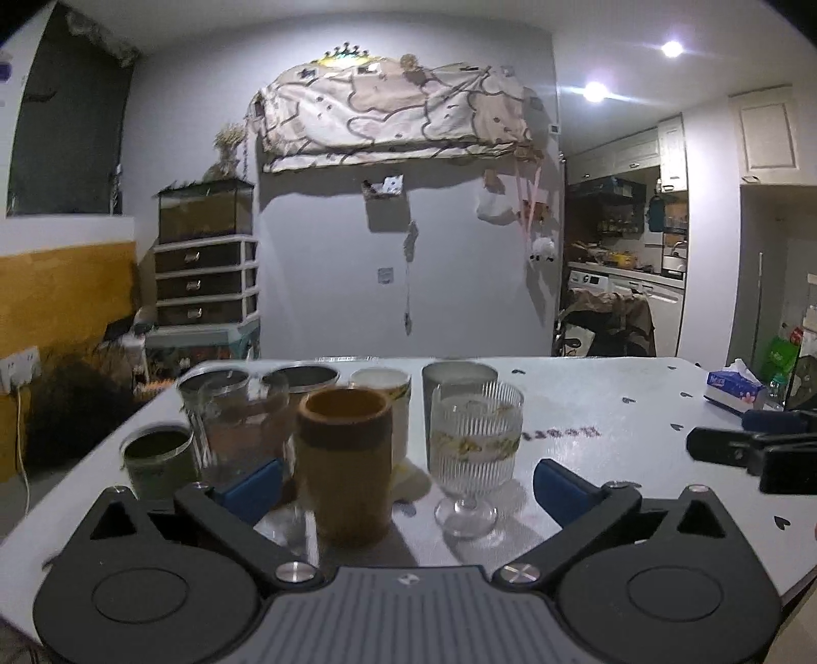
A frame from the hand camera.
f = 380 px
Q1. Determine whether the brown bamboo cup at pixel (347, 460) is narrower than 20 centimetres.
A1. yes

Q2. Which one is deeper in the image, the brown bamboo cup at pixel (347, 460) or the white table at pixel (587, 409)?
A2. white table

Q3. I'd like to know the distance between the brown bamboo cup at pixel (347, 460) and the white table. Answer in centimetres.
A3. 44.1

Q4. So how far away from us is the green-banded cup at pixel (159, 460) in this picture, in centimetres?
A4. 26.1

